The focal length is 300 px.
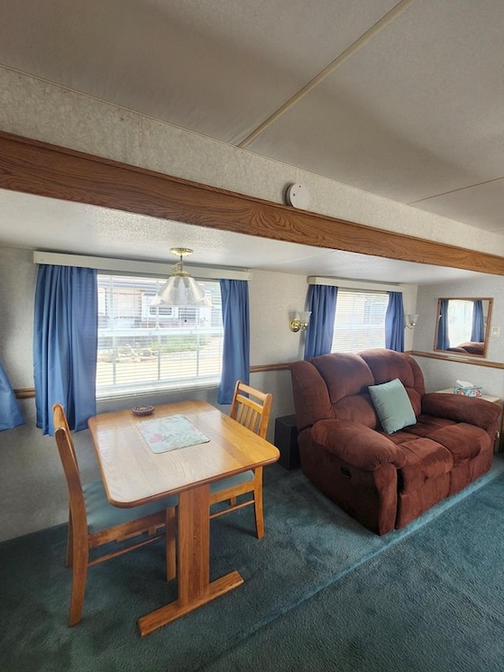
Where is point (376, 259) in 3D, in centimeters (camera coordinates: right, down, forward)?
(83, -51, 203)

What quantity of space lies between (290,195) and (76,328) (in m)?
1.65

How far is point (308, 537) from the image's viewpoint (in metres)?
2.07

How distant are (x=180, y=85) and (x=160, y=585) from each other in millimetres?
2311

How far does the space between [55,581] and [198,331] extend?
6.16 feet

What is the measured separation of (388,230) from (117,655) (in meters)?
2.49

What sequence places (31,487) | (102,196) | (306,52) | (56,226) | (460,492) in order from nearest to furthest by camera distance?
(306,52)
(102,196)
(56,226)
(31,487)
(460,492)

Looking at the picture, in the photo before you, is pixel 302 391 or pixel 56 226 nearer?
pixel 56 226

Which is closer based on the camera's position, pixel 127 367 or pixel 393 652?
pixel 393 652

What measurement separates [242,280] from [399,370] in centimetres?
195

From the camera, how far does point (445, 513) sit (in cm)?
233

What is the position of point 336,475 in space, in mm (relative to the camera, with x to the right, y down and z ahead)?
(652, 1079, 2331)

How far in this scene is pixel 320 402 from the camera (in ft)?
8.83

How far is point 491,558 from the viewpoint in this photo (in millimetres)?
1919

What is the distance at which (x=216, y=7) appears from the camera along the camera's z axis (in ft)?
2.23

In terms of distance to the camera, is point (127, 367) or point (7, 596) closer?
point (7, 596)

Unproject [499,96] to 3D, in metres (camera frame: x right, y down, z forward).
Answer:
(0.76, -0.73, 0.94)

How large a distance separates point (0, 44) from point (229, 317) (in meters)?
2.09

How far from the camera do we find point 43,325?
6.51 feet

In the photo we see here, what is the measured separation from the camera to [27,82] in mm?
886

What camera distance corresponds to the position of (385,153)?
4.19ft

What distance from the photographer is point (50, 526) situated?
2.13m

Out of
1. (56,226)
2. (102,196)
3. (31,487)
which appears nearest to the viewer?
(102,196)
